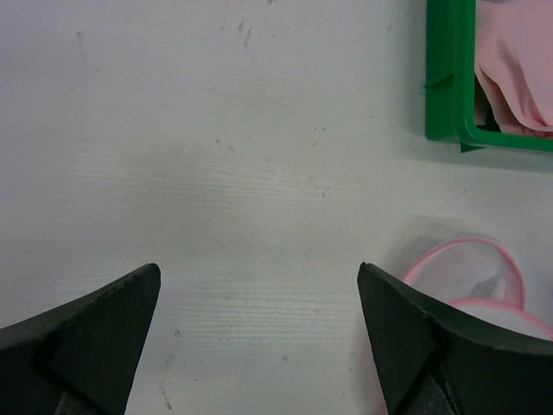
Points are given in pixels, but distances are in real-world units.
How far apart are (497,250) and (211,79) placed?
34.0 centimetres

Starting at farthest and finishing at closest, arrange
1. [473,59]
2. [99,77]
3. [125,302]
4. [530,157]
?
[530,157], [473,59], [99,77], [125,302]

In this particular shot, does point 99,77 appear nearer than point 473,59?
Yes

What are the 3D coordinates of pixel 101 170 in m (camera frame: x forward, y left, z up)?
(0.247, 0.133, 0.029)

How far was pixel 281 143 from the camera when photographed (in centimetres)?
29.0

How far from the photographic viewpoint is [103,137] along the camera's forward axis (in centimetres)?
24.8

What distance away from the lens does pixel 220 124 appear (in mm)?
274

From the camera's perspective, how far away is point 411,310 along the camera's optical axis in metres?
0.09

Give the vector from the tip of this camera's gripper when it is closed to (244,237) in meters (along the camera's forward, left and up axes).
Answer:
(0.130, 0.022, 0.002)

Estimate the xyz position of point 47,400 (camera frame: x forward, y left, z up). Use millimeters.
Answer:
(74, 52, -42)

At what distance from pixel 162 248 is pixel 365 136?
0.20 m

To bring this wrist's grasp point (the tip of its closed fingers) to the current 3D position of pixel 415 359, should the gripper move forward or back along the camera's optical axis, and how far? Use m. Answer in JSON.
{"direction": "back", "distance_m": 0.058}

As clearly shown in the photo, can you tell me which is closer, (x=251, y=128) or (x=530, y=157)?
(x=251, y=128)

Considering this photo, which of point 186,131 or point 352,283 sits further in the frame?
point 352,283

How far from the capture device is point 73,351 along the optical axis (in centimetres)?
8.3

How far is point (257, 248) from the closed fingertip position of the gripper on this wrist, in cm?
13.4

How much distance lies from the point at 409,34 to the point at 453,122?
0.373 ft

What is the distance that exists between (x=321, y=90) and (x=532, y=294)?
329mm

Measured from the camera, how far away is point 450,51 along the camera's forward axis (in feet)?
0.97

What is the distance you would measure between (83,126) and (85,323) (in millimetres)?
203

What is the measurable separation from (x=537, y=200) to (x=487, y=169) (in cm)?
8.2

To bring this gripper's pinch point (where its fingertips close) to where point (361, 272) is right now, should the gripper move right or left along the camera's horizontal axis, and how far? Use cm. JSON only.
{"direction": "right", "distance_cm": 4.2}

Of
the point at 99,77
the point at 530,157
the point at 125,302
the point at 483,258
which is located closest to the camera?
the point at 125,302

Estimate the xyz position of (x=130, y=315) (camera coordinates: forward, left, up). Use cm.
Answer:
(11.6, 5.2, -3.6)

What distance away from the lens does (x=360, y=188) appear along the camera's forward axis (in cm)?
31.2

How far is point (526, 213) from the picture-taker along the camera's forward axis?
376 millimetres

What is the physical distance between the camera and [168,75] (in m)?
0.26
